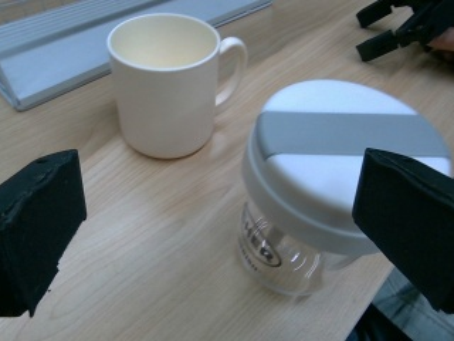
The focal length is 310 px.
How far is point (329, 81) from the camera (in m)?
0.15
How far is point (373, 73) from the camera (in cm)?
36.6
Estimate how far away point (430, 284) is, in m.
0.07
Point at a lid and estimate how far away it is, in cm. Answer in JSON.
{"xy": [351, 142], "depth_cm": 12.8}
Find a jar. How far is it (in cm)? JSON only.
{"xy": [317, 206], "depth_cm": 11.3}
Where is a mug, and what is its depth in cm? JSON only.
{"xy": [163, 81], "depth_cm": 20.2}
